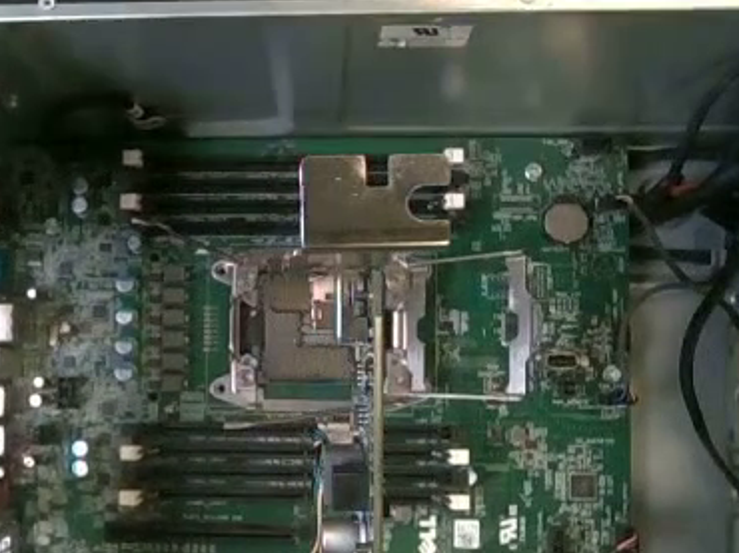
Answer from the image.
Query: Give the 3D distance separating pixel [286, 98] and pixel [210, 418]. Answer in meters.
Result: It's about 0.148 m.
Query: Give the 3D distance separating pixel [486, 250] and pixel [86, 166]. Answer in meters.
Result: It's about 0.194 m.
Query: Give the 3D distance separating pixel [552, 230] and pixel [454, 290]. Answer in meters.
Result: It's about 0.052 m.
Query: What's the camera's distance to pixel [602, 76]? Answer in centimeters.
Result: Roughly 31.2 cm from the viewpoint.
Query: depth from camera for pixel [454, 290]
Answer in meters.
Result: About 0.376 m.
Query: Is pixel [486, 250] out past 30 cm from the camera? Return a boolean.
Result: true
